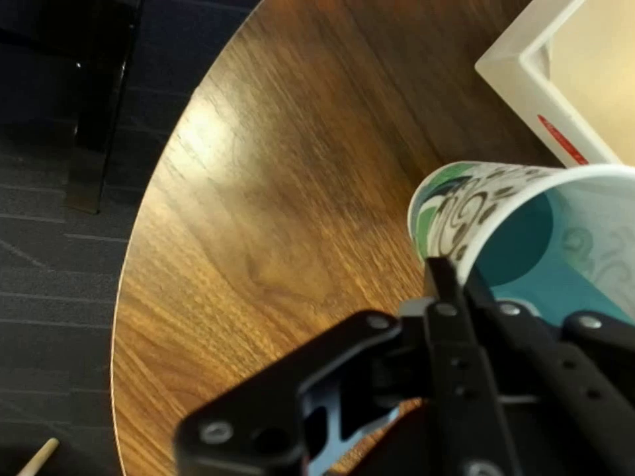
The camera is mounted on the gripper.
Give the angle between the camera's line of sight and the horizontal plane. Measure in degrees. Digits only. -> 73
